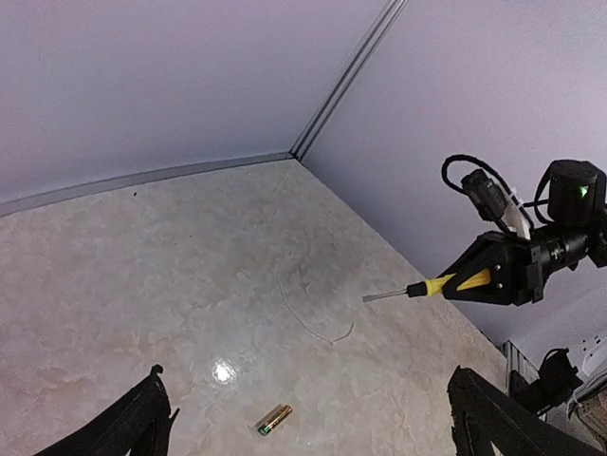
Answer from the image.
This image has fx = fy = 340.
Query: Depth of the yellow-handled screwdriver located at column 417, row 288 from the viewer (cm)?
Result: 32.4 cm.
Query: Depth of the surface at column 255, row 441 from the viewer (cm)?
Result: 27.2 cm.
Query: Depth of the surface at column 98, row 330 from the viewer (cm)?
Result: 26.9 cm.
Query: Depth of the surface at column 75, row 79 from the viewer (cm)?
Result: 28.6 cm.
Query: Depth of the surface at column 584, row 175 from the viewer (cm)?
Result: 27.1 cm.
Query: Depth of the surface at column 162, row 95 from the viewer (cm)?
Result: 41.1 cm.
